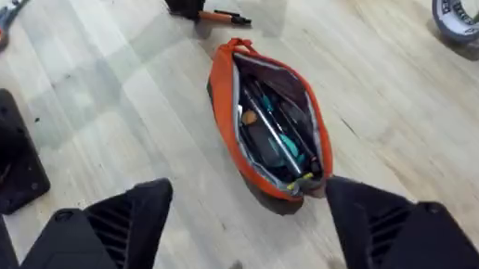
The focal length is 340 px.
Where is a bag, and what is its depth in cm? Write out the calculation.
Position in the image: (268, 124)
Edges: (233, 38), (303, 194)
Apparent size = sqrt((303 - 233)^2 + (194 - 38)^2) = 171 px
Real size ≈ 21.7 cm
Distance from the camera = focal length * real size / apparent size = 340 * 21.7 / 171 = 43.1 cm
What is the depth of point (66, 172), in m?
0.468
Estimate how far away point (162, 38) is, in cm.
54.7
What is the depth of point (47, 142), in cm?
49.1
